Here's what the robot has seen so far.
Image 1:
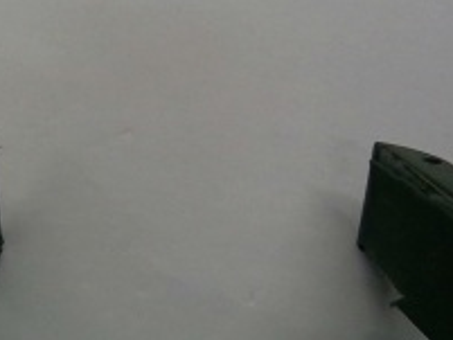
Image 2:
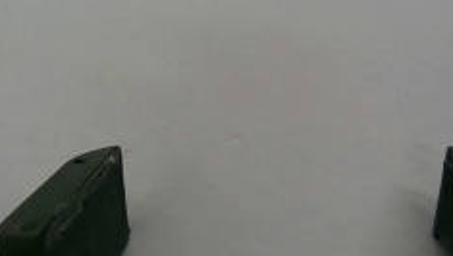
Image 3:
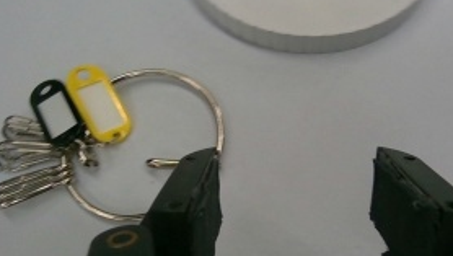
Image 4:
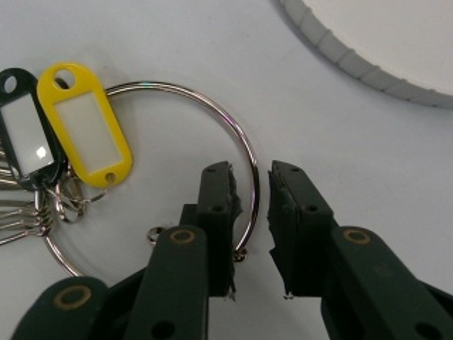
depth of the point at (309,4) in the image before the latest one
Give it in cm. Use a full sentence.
The picture puts the point at (309,4) in the image before the latest one at a depth of 21.7 cm.
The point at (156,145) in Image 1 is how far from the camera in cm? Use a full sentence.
Along the camera's viewing axis, the point at (156,145) in Image 1 is 11.5 cm out.
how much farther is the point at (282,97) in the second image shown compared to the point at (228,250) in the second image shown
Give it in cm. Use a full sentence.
Behind the point at (228,250) in the second image shown, at a greater camera distance, sits the point at (282,97) in the second image shown, by 2.3 cm.
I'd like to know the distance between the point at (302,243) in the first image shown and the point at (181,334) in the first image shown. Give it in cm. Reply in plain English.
Straight-line distance, the point at (302,243) in the first image shown to the point at (181,334) in the first image shown: 3.3 cm.
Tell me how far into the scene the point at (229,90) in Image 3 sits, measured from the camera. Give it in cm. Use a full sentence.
Along the camera's viewing axis, the point at (229,90) in Image 3 is 21.1 cm out.
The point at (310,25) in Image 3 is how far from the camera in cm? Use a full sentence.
The camera is separated from the point at (310,25) in Image 3 by 21.0 cm.
